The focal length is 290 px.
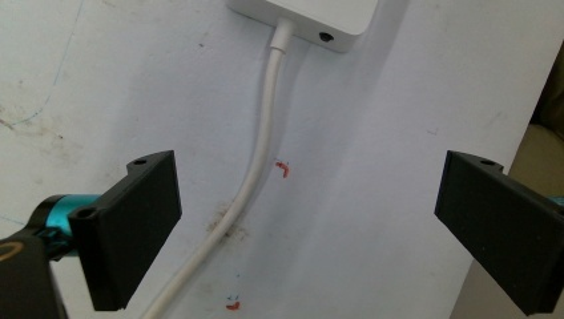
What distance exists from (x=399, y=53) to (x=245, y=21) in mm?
101

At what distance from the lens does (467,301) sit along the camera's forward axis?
19.9 centimetres

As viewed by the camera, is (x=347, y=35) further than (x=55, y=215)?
Yes

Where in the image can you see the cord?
(257, 165)

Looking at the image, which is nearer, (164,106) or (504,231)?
(504,231)

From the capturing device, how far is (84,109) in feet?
0.587

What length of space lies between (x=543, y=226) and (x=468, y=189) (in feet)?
0.084

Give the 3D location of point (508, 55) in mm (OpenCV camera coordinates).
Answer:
(151, -70, 191)

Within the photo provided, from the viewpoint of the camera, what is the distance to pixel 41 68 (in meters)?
0.177

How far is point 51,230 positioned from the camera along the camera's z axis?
0.229 ft

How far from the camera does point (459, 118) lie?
0.191 metres

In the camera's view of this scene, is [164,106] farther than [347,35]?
Yes

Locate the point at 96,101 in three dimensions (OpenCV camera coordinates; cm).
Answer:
(-11.6, -3.6, 17.9)

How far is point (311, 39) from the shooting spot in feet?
0.582

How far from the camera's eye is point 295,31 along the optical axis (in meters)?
0.174

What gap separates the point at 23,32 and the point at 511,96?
12.37 inches

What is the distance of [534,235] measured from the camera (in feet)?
0.218

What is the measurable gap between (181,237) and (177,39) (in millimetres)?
125
